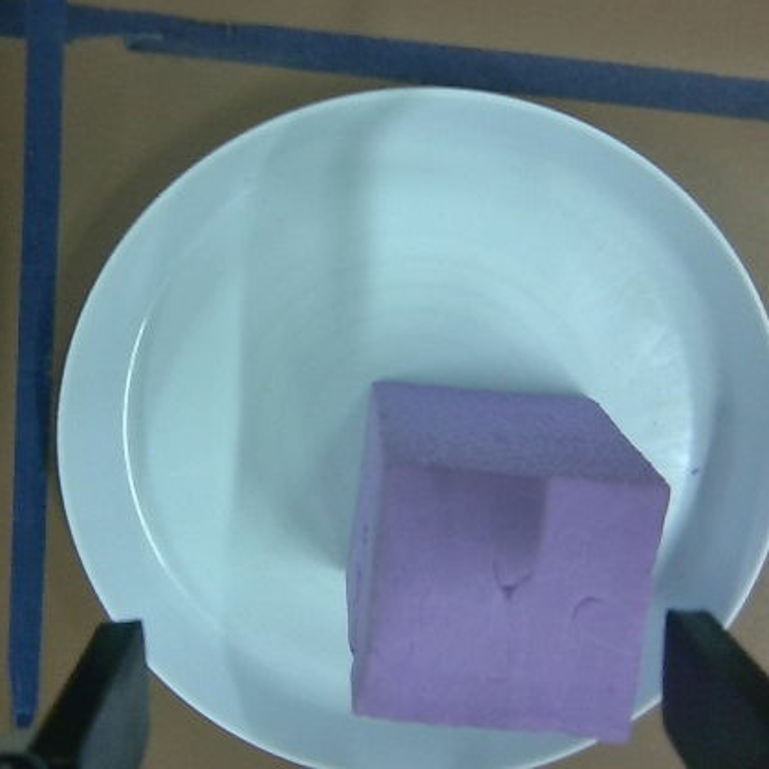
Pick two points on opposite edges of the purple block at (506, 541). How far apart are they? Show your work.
Physical size: about 8.2 cm
Edge pixels: (483, 727), (526, 393)
Apparent size = sqrt((526 - 483)^2 + (727 - 393)^2) = 337 px
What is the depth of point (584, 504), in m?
0.17
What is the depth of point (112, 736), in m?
0.12
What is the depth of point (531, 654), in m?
0.18
